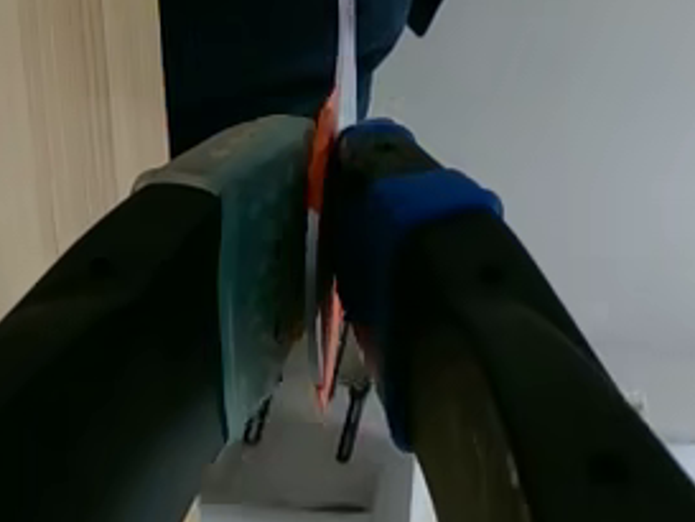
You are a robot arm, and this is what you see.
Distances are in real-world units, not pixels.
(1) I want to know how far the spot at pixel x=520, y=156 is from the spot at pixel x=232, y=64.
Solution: 1.19m
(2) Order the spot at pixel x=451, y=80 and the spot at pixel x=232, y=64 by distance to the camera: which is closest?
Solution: the spot at pixel x=232, y=64
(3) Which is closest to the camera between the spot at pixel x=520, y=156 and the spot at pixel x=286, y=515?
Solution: the spot at pixel x=520, y=156
